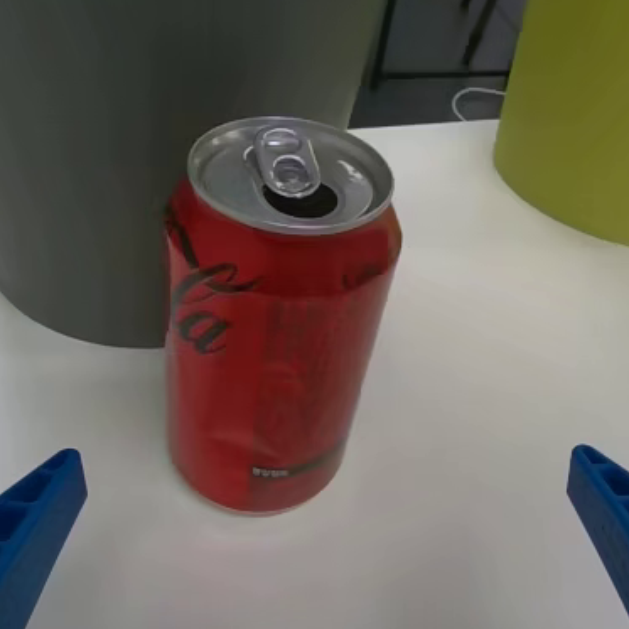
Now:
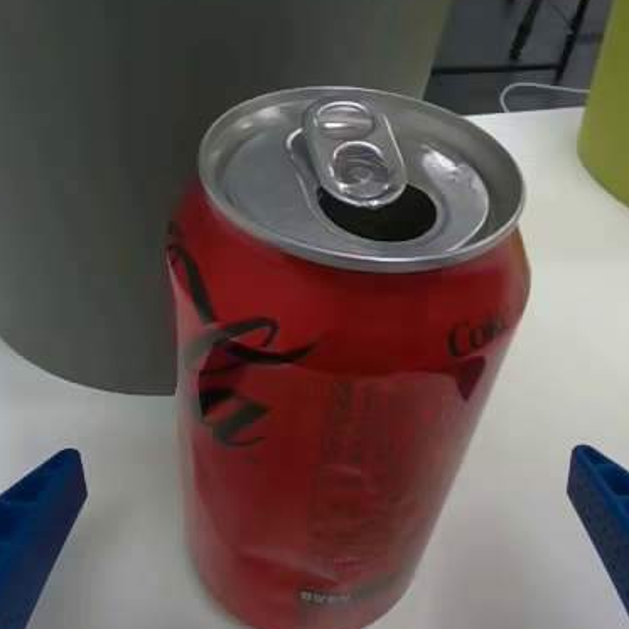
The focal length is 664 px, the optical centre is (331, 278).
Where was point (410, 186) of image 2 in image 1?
[322, 184]
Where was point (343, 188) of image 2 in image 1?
[279, 185]
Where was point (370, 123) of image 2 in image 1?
[298, 143]
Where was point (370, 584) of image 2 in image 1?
[302, 464]
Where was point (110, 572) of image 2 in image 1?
[110, 471]
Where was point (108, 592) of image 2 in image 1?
[110, 484]
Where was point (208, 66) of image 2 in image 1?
[188, 99]
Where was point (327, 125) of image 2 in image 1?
[270, 143]
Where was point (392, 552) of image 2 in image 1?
[316, 438]
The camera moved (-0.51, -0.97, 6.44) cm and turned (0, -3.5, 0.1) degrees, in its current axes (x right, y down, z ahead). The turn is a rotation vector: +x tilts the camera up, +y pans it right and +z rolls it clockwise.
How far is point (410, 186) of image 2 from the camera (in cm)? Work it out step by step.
In image 1: (322, 184)
Lens distortion: small
With the camera's turn undone = (322, 184) rotated by (0, 3.5, -0.1) degrees = (362, 184)
Shift in x = 362 − 410 = -48 px
Pixels from centre = 362 − 331 = 31 px
Depth = (focal length × move right − pixels from centre × move ahead) / shift = (664 × (-0.51) − 31 × 6.44) / (-48) = (-338.64 − 199.64) / (-48) = -538.28 / (-48) = 11.2 cm
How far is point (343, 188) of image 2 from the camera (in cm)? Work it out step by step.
In image 1: (279, 185)
Lens distortion: small
With the camera's turn undone = (279, 185) rotated by (0, 3.5, -0.1) degrees = (320, 185)
Shift in x = 320 − 343 = -23 px
Pixels from centre = 320 − 331 = -11 px
Depth = (focal length × move right − pixels from centre × move ahead) / shift = (664 × (-0.51) − (-11) × 6.44) / (-23) = (-338.64 − (-70.84)) / (-23) = -267.8 / (-23) = 11.6 cm
